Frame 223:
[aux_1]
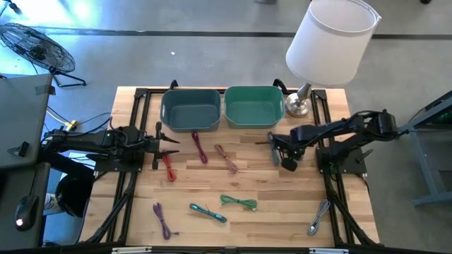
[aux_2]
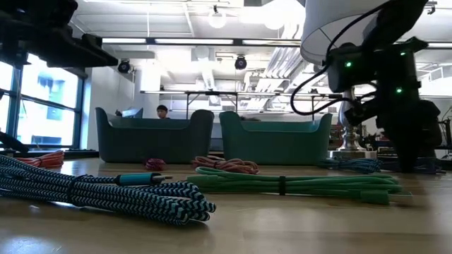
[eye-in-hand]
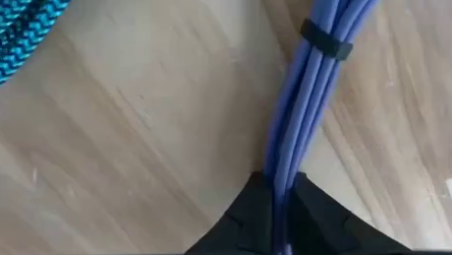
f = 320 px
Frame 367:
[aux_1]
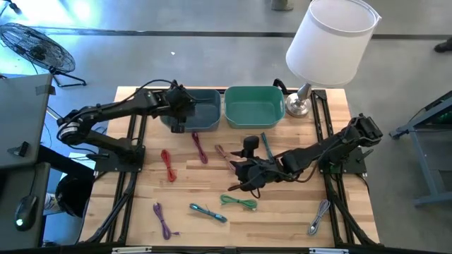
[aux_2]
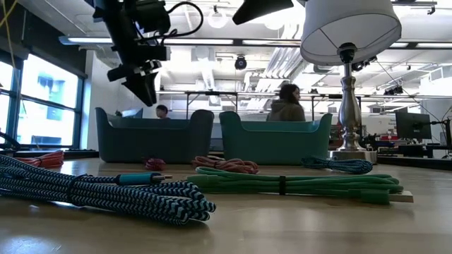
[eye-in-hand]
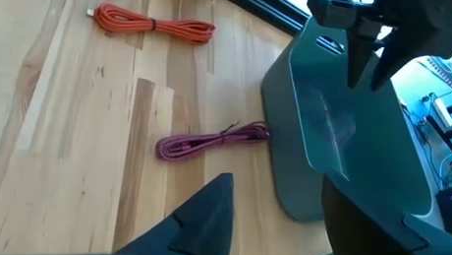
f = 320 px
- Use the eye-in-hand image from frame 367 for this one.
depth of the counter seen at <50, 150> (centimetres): 28
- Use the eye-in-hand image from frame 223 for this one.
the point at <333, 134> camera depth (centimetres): 10
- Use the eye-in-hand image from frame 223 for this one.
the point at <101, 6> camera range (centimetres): 8
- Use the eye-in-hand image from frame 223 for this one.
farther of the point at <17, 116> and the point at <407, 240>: point at <407, 240>
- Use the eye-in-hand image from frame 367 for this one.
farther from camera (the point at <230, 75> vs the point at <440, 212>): point at <440, 212>
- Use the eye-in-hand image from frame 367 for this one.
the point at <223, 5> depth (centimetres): 52
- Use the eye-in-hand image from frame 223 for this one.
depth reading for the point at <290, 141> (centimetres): 9
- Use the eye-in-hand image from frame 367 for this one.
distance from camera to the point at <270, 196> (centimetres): 39
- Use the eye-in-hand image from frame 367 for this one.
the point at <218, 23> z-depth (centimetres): 49
